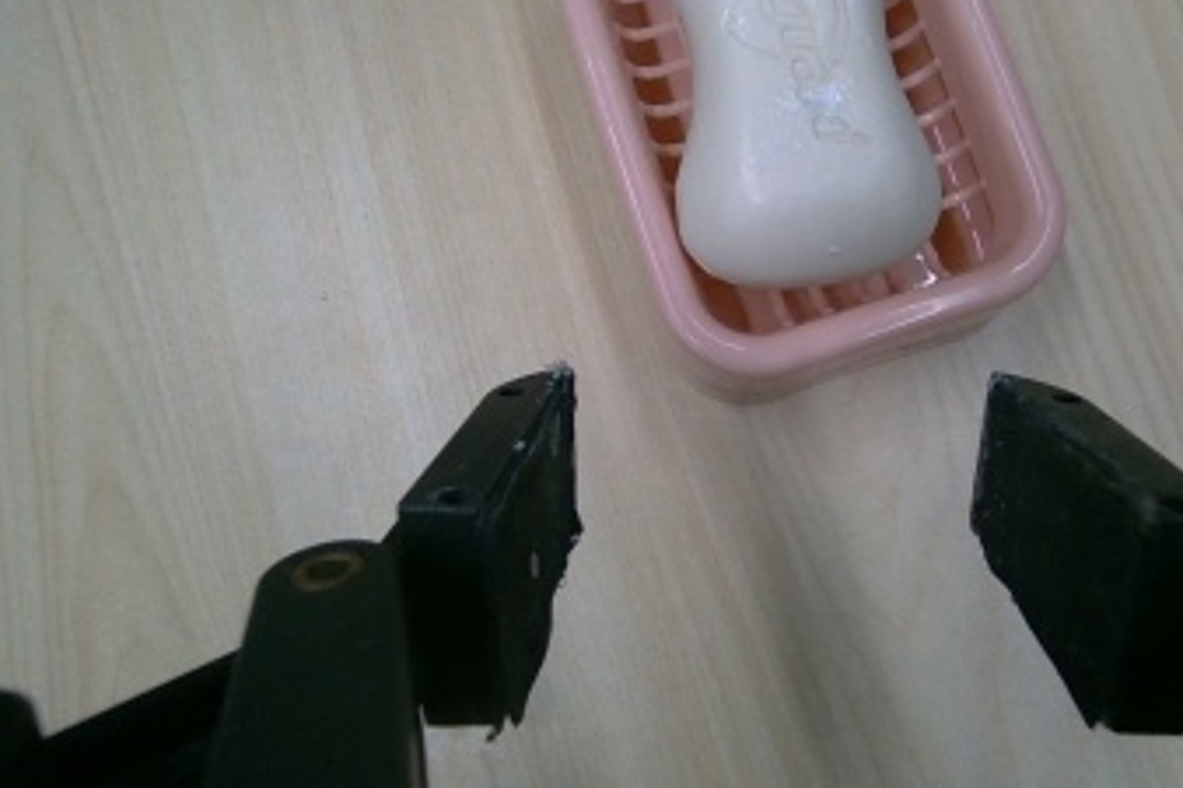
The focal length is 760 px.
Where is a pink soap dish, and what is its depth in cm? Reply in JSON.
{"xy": [768, 341], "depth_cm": 14.7}
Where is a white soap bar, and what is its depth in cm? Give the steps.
Position in the image: (810, 180)
Opposite edges: (690, 120), (906, 99)
Span in the image = √((906 − 690)² + (120 − 99)²) = 217 px
True span ≈ 4.0 cm
Depth = focal length × true span / span in the image = 760 × 4.0 / 217 = 14.0 cm
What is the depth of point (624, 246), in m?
0.182
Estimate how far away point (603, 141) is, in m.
0.154
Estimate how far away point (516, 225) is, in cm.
18.2
